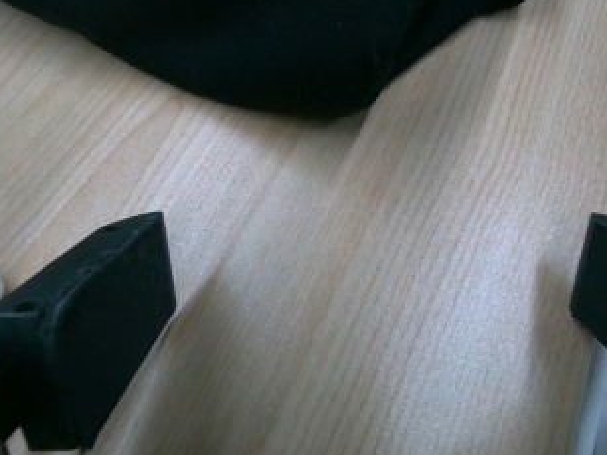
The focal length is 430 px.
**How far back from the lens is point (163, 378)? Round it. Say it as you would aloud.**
Four inches

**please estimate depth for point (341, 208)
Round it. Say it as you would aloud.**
Four inches

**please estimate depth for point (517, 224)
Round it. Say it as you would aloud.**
Four inches

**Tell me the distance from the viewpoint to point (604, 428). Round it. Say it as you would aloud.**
Three inches

